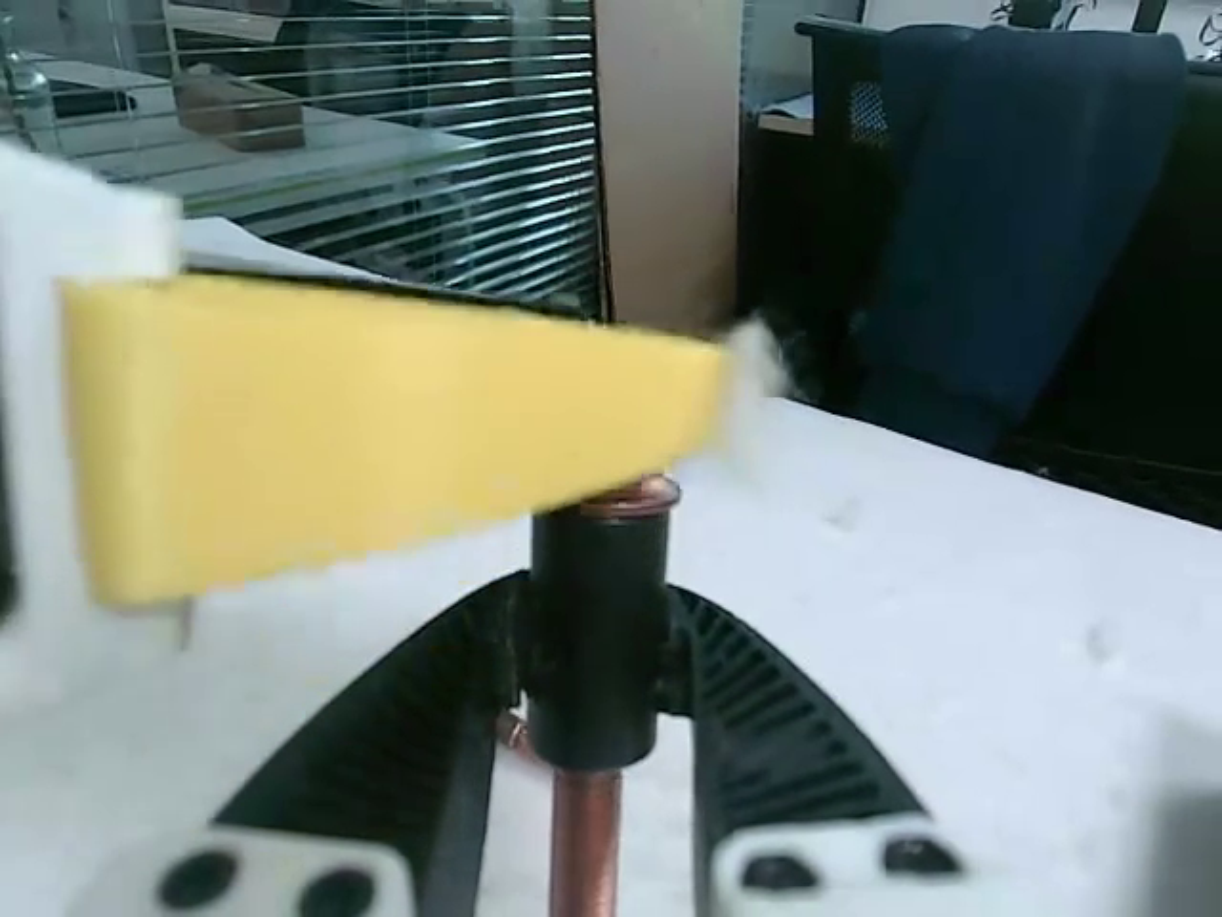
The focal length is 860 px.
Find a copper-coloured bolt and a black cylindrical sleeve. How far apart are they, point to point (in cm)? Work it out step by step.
Copper-coloured bolt: at (587, 841), depth ≈ 12.8 cm
Black cylindrical sleeve: at (596, 575), depth ≈ 11.8 cm
Gap across the image ≈ 4.0 cm
Depth gap = 12.8 - 11.8 = 1.0 cm
Total distance = √(gap across the image² + depth gap²) = √(4.0² + 1.0²) = 4.1 cm
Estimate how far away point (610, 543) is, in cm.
11.7
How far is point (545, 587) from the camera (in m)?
0.121
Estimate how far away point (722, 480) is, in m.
0.389
